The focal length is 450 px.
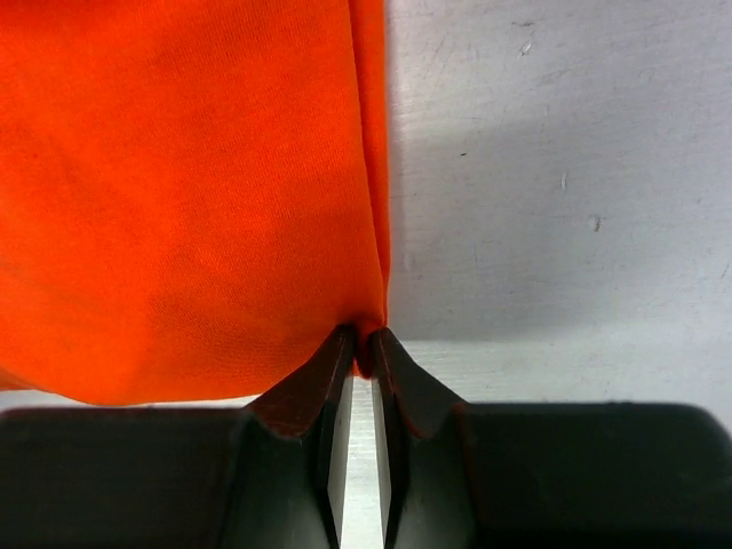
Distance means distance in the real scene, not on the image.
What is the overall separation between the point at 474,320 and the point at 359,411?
0.197ft

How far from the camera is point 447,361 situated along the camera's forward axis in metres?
0.154

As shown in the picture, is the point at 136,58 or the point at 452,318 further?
the point at 452,318

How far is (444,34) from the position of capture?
103 mm

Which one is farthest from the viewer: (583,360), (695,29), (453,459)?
(583,360)

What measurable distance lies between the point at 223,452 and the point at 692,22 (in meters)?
0.122

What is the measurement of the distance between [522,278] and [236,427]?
0.113 m

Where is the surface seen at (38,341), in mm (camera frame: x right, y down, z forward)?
(-114, 24, 156)

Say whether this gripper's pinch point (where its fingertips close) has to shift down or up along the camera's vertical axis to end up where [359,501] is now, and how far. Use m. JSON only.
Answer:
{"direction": "down", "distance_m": 0.085}

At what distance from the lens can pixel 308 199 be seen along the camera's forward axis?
0.124 m

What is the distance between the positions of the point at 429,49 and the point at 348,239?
0.053 metres

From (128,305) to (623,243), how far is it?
15.2 centimetres

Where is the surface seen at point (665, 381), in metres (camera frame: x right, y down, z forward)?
(0.099, 0.036, 0.147)

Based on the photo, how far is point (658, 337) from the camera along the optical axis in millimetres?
138

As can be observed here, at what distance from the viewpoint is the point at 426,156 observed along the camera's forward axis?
0.118 m

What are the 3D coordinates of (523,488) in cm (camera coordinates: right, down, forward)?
(1.1, 1.4, 2.9)

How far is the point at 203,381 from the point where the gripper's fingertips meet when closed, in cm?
5.9

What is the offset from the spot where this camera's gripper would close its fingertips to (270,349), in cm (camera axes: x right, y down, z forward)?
(-2.8, 0.7, 0.2)

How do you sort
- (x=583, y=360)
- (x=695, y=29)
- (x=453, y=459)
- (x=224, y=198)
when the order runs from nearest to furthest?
1. (x=453, y=459)
2. (x=695, y=29)
3. (x=224, y=198)
4. (x=583, y=360)

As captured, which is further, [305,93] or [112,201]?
[112,201]

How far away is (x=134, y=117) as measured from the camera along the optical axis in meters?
0.116

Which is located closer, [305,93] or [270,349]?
[305,93]

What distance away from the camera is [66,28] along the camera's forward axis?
4.19 inches

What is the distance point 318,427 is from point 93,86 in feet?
0.337

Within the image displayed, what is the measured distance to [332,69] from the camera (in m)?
0.107

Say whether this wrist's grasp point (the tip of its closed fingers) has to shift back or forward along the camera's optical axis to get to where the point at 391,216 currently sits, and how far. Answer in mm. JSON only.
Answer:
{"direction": "back", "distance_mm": 21}

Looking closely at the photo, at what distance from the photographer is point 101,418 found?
0.033 metres
